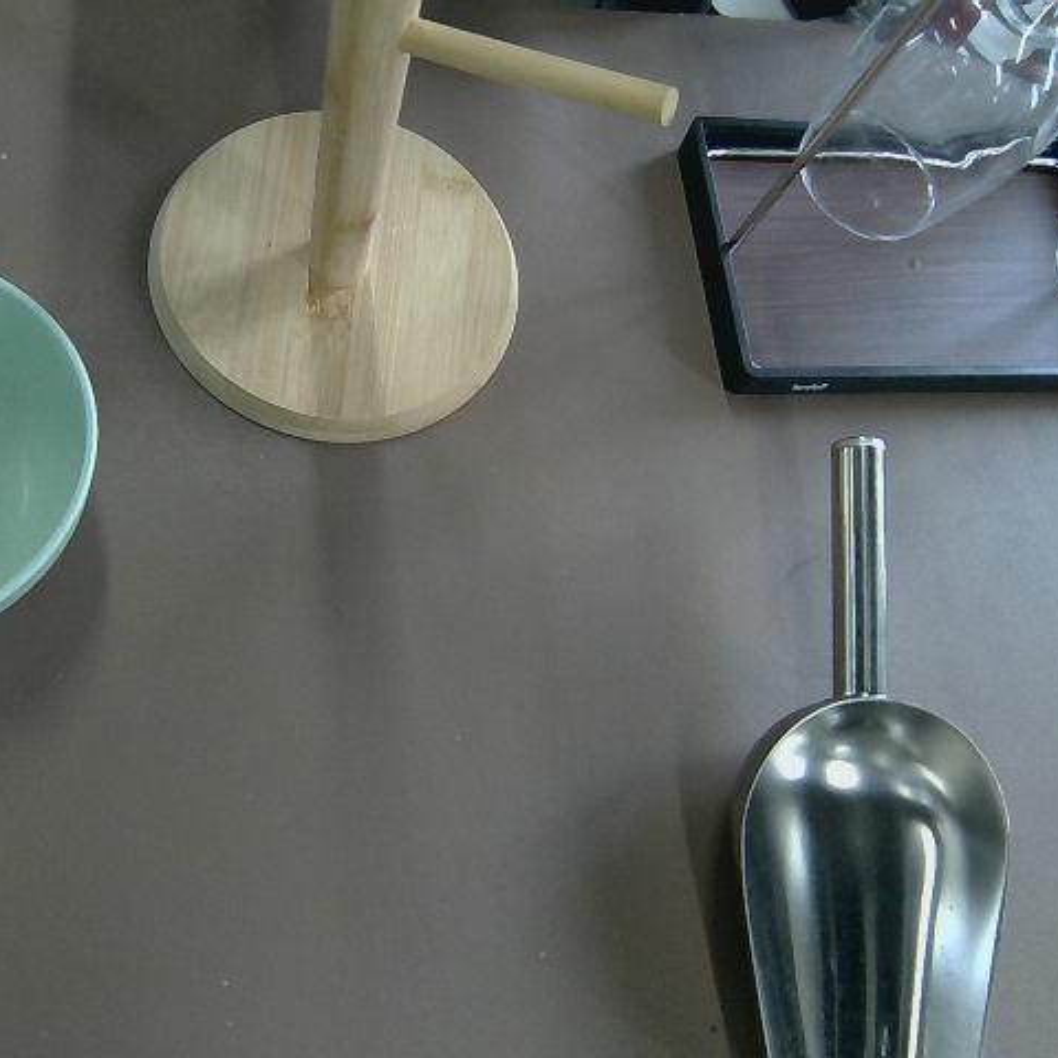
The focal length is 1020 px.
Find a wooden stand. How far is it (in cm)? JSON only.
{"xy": [333, 265], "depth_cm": 39.0}
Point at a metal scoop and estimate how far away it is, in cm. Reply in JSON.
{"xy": [871, 836], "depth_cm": 35.3}
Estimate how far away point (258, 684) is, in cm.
36.0
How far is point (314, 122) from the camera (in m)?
0.43
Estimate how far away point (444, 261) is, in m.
0.42
